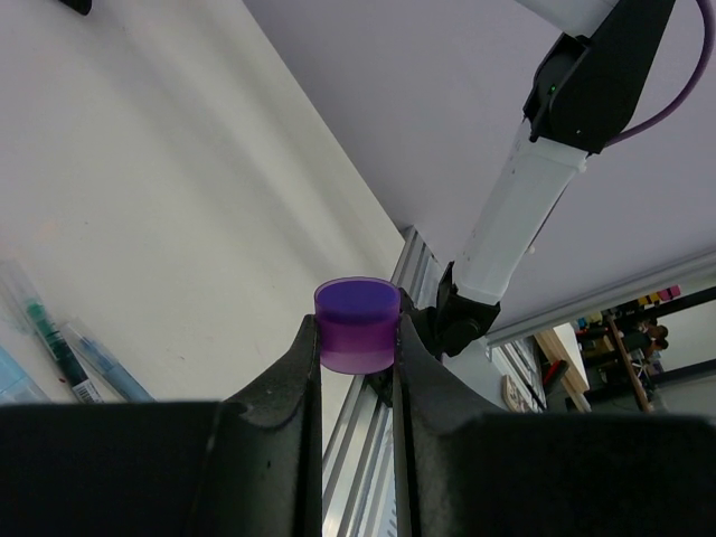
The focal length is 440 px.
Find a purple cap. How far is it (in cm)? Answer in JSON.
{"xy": [356, 308], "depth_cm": 13.1}
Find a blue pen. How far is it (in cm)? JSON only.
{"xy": [75, 332], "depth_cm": 27.1}
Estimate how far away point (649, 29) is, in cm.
30.9
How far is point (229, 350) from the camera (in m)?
0.37
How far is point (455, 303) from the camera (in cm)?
50.2
